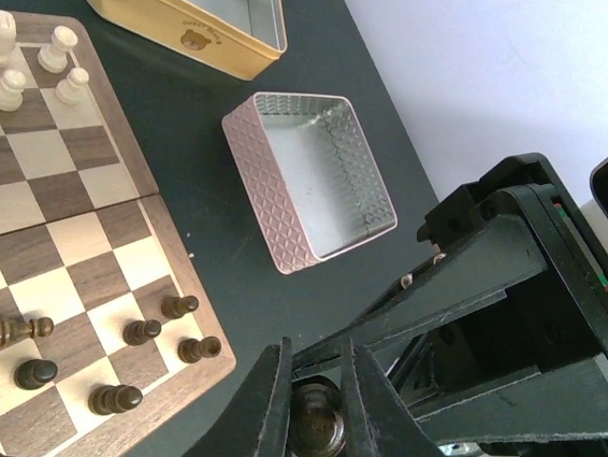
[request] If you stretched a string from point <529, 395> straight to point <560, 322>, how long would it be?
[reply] Straight line: 3 cm.
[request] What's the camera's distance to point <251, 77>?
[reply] That's 46 cm.
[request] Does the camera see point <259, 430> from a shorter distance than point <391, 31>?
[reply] yes
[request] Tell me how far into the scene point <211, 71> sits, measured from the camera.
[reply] Its depth is about 43 cm.
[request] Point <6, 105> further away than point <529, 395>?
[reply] yes
